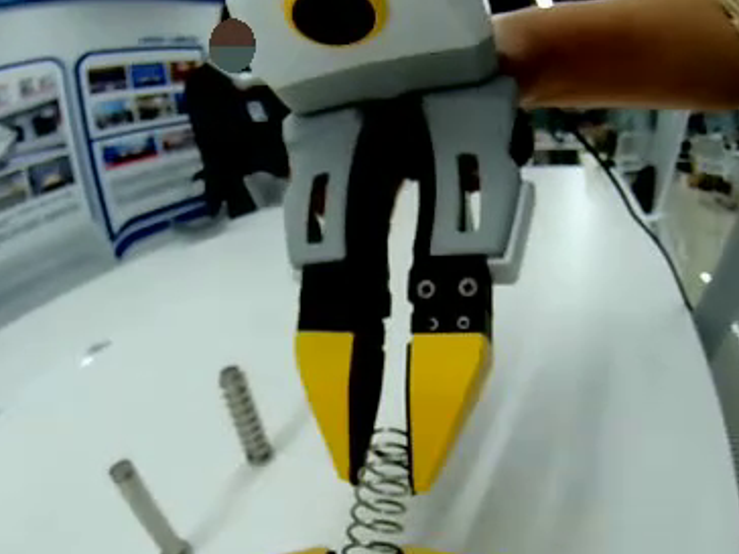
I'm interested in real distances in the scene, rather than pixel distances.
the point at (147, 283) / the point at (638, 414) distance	780 millimeters
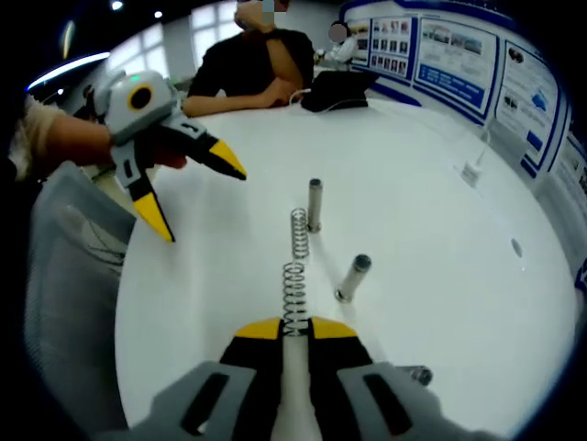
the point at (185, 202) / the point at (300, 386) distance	246 millimeters
